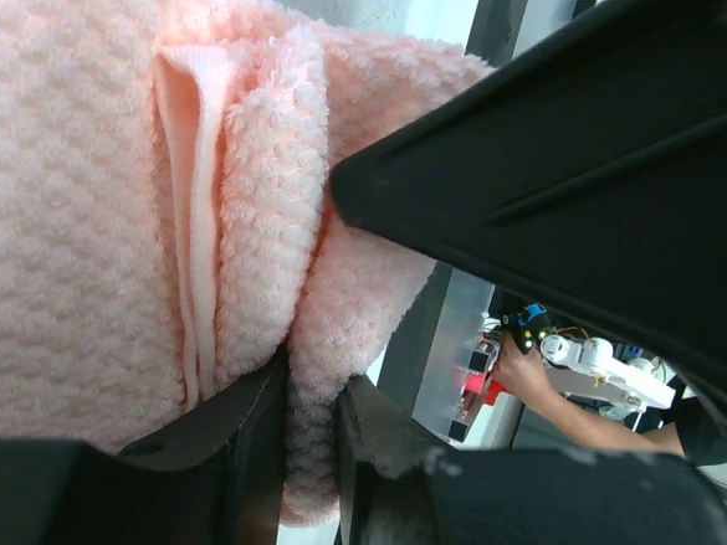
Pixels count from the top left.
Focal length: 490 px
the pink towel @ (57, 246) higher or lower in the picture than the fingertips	higher
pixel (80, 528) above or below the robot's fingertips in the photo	below
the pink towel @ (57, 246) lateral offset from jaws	4.0 cm left
